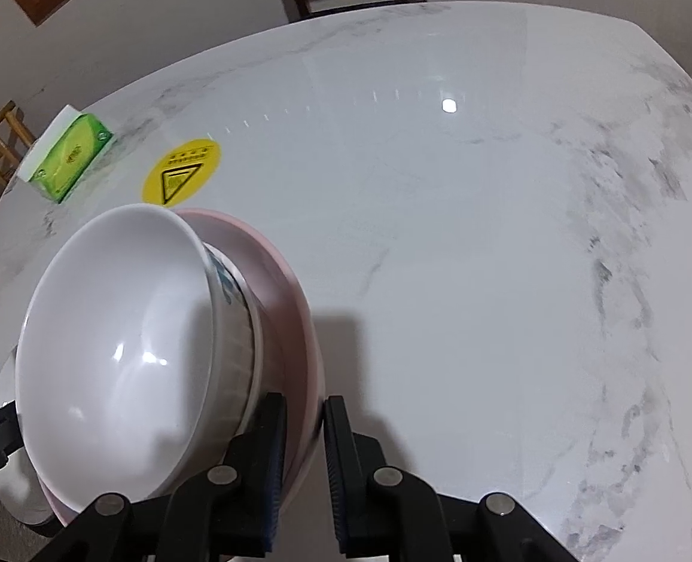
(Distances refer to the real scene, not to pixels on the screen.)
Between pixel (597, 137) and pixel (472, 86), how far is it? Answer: about 0.130 m
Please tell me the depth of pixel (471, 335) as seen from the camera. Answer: about 0.208 m
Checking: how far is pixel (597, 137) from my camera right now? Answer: about 0.257 m
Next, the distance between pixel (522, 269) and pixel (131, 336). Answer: about 0.229 m
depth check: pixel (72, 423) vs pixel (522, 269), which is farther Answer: pixel (522, 269)
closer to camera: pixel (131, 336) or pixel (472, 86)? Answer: pixel (131, 336)
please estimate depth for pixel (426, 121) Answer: about 0.299 m
